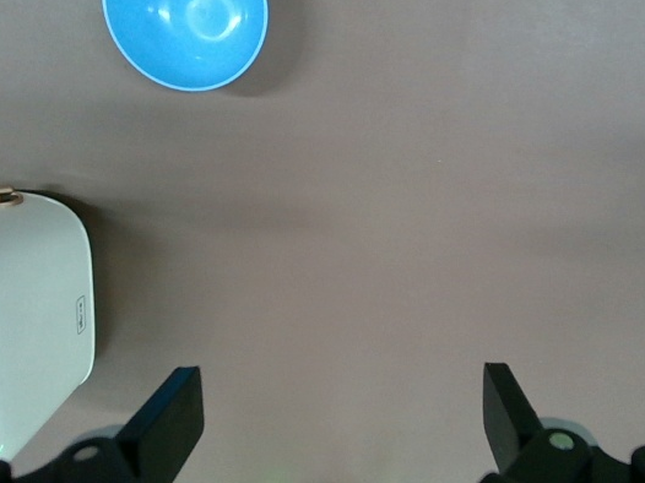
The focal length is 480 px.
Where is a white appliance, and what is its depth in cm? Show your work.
Position in the image: (34, 250)
Edges: (36, 194), (36, 432)
Apparent size = 432 - 194 = 238 px
Actual size: about 22.2 cm
Depth = focal length * actual size / apparent size = 480 * 22.2 / 238 = 44.8 cm
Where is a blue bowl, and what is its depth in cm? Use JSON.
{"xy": [184, 4], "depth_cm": 43.7}
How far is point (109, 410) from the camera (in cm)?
57.4
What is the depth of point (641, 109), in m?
0.48
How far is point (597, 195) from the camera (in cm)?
50.7
